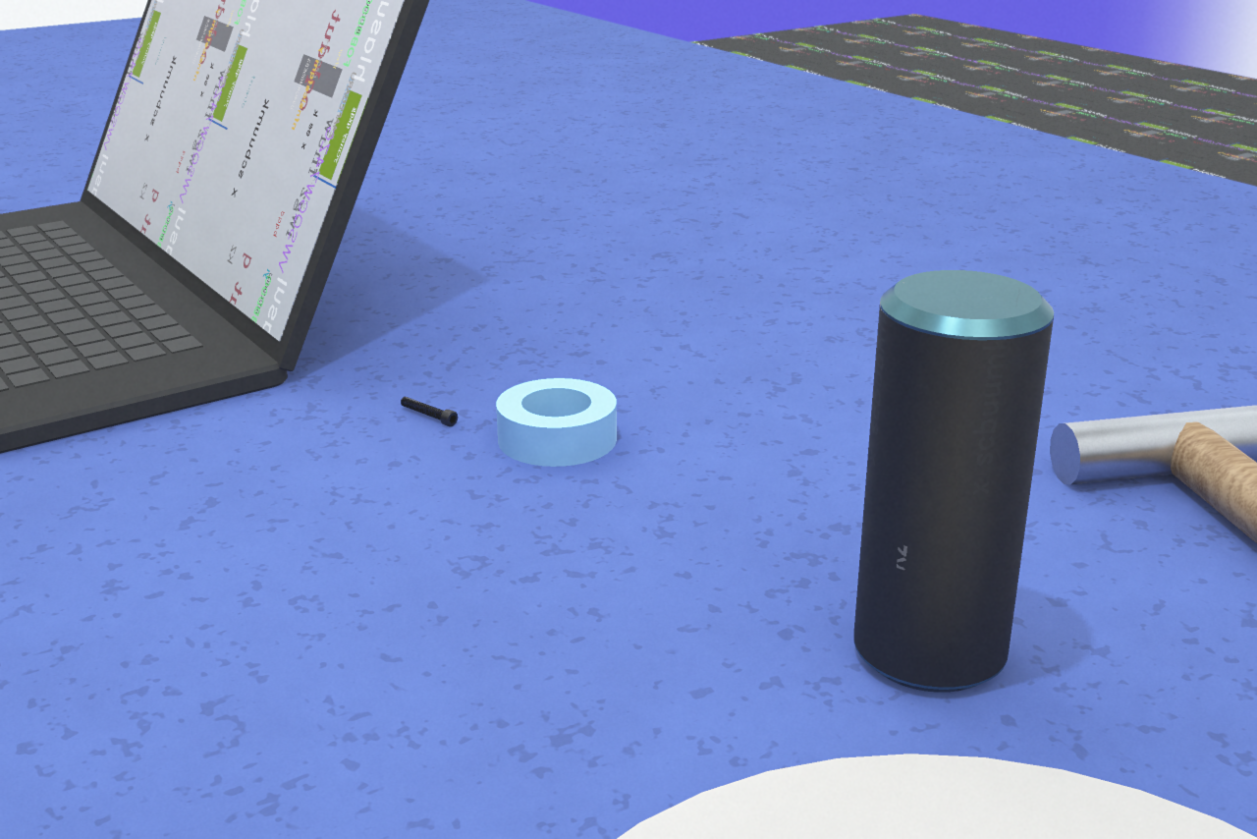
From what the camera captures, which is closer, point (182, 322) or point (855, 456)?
point (855, 456)

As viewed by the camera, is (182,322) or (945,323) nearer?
(945,323)

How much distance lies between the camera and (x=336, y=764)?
44.3cm

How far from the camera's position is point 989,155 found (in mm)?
1120

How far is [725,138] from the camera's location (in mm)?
1173

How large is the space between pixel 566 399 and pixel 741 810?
0.292m

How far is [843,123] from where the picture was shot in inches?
48.03

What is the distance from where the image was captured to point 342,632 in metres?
0.510

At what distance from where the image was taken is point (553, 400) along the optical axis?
2.174ft

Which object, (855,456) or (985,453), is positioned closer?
(985,453)

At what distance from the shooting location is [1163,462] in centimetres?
60.6

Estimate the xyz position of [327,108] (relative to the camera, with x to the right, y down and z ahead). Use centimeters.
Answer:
(-15.3, -15.8, 72.0)

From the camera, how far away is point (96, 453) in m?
0.641

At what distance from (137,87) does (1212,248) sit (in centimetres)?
70.3

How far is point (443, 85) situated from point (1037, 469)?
0.886 m

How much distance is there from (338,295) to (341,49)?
160mm

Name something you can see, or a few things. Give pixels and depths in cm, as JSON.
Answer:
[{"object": "bolt", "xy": [431, 411], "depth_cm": 67.0}, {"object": "can", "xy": [949, 475], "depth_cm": 43.8}]

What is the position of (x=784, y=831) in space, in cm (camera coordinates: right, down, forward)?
(4.4, 11.6, 39.8)
